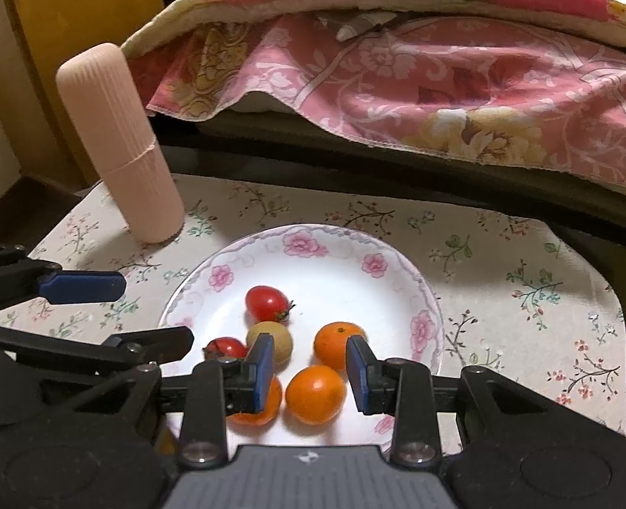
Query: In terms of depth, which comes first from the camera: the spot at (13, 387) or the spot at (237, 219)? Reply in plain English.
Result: The spot at (13, 387), it seems.
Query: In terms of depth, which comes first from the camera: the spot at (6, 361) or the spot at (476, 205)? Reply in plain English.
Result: The spot at (6, 361), it seems.
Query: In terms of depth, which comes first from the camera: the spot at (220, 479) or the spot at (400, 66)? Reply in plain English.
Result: The spot at (220, 479), it seems.
